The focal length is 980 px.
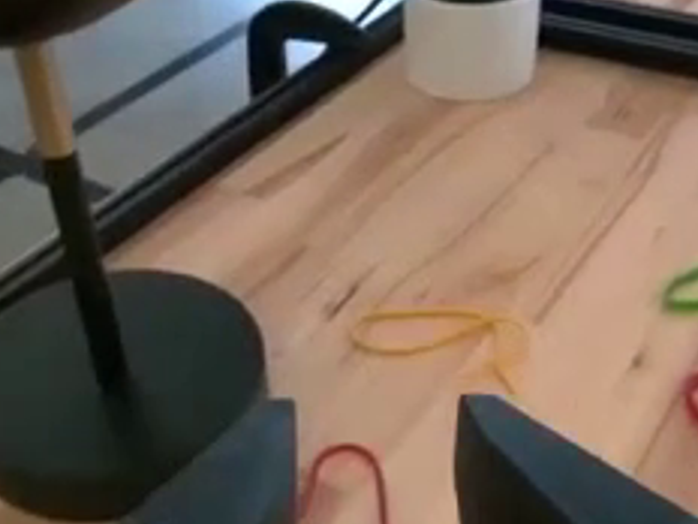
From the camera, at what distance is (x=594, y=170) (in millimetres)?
652

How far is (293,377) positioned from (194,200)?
184 mm

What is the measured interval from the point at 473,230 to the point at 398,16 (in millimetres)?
295

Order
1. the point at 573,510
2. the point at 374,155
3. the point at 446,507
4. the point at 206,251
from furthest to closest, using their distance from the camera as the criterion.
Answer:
the point at 374,155 > the point at 206,251 > the point at 446,507 > the point at 573,510

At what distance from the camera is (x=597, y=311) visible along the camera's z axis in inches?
21.13

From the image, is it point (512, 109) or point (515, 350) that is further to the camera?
point (512, 109)

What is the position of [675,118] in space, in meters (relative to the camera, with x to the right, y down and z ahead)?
(0.230, -0.101, 0.704)

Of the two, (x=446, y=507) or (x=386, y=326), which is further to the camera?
(x=386, y=326)

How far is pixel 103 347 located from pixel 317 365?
0.112m

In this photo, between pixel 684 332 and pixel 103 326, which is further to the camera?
pixel 684 332

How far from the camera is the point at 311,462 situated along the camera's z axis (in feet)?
1.491

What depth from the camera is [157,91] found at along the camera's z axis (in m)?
2.690

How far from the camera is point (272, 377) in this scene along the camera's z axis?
50.1 cm

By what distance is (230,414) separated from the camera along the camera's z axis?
1.455 ft

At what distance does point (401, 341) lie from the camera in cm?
52.0

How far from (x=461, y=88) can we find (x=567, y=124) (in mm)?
84

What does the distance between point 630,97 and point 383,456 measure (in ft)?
1.302

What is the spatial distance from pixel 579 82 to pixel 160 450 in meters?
0.470

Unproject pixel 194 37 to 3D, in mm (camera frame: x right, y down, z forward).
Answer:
(-477, -684, 2968)

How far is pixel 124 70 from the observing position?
279.0 cm

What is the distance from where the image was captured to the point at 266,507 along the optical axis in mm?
78

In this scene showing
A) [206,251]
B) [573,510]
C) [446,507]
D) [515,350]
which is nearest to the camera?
[573,510]

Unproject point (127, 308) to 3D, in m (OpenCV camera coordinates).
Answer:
(-0.116, 0.025, 0.506)
